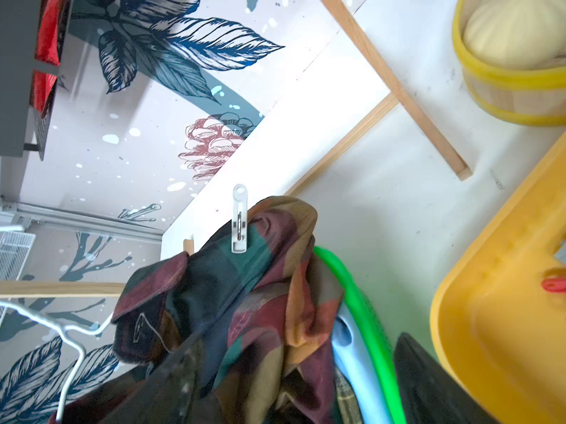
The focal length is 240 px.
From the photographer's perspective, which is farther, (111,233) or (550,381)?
(111,233)

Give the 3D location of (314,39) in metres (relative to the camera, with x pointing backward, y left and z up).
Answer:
(-0.477, -0.065, 0.327)

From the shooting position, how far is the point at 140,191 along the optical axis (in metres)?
0.768

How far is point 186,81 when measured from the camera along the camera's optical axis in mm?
526

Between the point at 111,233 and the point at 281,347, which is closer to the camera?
the point at 281,347

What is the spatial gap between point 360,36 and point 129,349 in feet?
1.121

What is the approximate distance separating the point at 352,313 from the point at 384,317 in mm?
93

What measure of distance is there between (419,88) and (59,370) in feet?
3.192

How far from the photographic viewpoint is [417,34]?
1.010ft

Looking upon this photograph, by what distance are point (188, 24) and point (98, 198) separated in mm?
575

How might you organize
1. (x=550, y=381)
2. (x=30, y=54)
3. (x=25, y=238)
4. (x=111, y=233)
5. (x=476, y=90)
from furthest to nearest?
1. (x=111, y=233)
2. (x=25, y=238)
3. (x=30, y=54)
4. (x=476, y=90)
5. (x=550, y=381)

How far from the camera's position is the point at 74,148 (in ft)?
2.035

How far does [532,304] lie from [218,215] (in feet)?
1.876

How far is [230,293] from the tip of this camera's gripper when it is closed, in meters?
0.124

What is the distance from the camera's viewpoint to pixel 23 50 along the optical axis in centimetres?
29.2

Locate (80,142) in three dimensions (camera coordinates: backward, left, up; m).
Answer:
(-0.609, 0.489, 0.158)

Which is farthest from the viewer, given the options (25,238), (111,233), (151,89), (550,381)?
(111,233)

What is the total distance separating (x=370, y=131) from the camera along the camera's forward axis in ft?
1.074

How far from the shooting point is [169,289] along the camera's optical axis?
21.5 centimetres

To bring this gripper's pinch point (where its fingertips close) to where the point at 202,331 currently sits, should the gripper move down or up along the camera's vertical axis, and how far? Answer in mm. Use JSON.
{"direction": "down", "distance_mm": 46}

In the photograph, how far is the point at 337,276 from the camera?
0.213m

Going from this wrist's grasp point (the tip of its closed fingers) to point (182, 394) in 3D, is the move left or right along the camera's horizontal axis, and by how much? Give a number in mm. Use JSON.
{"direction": "left", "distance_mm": 41}

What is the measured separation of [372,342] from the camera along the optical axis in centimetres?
18.5

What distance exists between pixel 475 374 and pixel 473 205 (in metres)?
0.137

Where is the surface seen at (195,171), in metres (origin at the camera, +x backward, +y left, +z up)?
(-0.728, 0.259, 0.114)

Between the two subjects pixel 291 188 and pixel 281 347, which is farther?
pixel 291 188

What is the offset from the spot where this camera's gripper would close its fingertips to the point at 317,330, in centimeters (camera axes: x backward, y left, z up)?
(-8.0, -2.0, -3.2)
